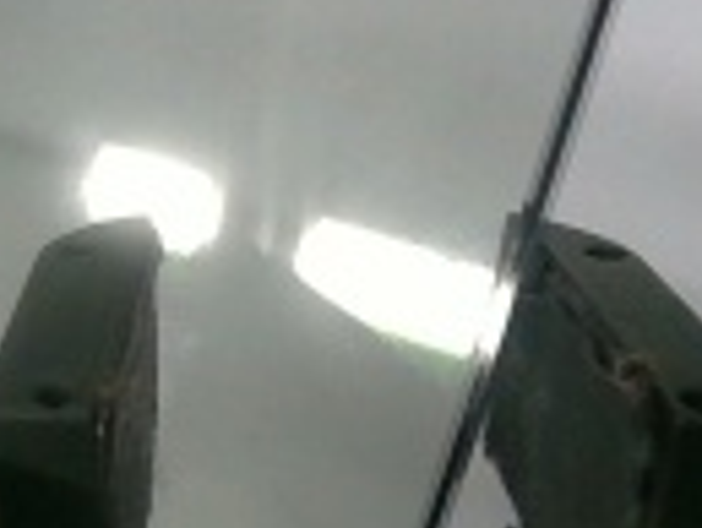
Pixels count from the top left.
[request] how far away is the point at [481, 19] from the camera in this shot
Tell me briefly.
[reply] About 18.7 cm from the camera.
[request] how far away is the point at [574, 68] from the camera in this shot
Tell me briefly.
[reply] About 18.3 cm from the camera.
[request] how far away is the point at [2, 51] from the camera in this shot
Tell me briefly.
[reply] About 21.8 cm from the camera.
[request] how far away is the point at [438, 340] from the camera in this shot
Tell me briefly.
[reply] About 16.4 cm from the camera.
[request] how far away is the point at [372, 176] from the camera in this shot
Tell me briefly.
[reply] About 17.9 cm from the camera.
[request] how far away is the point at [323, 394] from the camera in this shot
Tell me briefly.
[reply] About 16.6 cm from the camera.
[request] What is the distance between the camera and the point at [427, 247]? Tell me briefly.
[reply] Depth: 17.0 cm.
